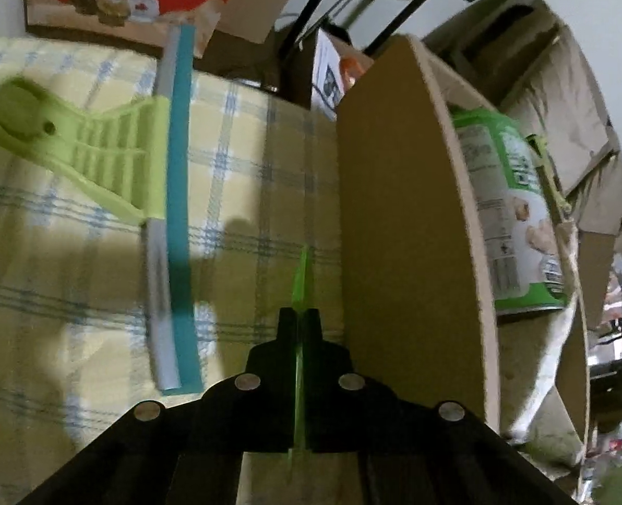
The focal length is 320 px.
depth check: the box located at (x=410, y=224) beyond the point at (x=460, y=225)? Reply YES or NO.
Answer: YES
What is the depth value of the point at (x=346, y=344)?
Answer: roughly 178 mm
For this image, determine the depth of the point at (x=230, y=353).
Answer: roughly 145 mm
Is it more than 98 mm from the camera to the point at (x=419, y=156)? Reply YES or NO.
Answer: YES
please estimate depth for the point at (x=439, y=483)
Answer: roughly 52 mm
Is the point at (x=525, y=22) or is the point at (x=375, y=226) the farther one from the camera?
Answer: the point at (x=525, y=22)
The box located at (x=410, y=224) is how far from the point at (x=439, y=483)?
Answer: roughly 118 mm
